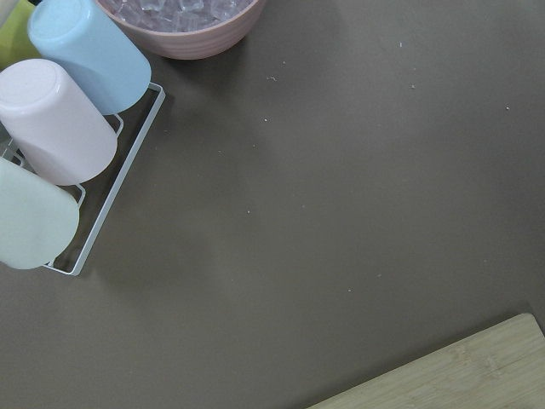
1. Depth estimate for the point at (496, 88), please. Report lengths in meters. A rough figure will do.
approximately 0.48 meters
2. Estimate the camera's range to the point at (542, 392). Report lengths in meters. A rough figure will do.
approximately 0.37 meters
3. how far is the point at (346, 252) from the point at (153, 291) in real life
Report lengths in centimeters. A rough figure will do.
approximately 21 centimeters
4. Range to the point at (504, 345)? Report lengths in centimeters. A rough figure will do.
approximately 38 centimeters
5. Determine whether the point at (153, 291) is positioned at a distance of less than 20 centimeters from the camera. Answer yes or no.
no
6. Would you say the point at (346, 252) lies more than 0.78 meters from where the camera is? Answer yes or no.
no
